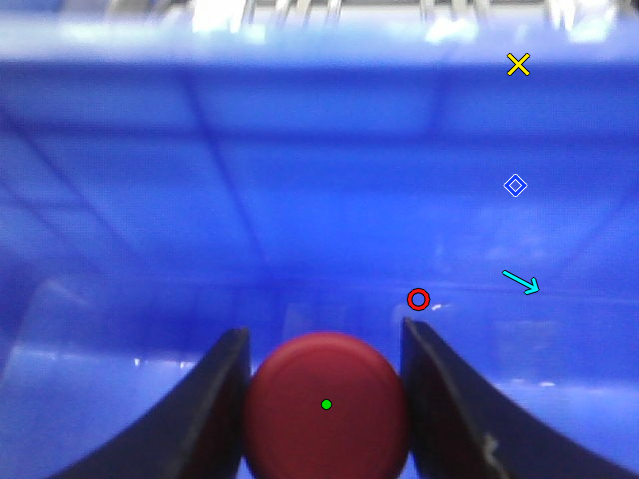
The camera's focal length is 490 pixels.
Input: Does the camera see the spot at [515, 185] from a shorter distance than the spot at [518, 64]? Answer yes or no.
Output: no
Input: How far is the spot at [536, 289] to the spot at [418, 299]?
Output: 5.2 cm
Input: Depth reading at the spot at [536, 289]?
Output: 21.8 cm
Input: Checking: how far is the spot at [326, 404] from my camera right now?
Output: 9.9 cm
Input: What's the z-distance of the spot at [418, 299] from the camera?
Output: 23.7 cm
